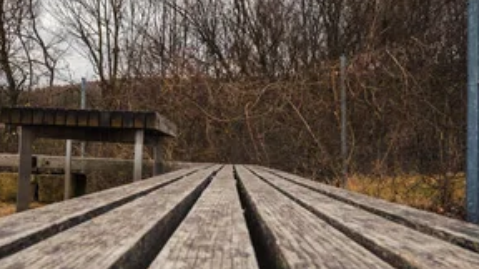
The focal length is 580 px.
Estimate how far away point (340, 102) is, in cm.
703.4
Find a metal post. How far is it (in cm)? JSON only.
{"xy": [474, 110], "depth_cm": 344.9}
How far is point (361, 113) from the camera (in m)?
6.83
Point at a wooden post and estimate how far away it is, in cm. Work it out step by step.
Pixel: (24, 170)
Opposite edges: (22, 211), (25, 127)
Size in the image = sqrt((25 - 22)**2 + (211 - 127)**2) = 84 px
Actual size ~ 70.2 cm
Distance from the camera = focal length * actual size / size in the image = 580 * 70.2 / 84 = 484.7 cm
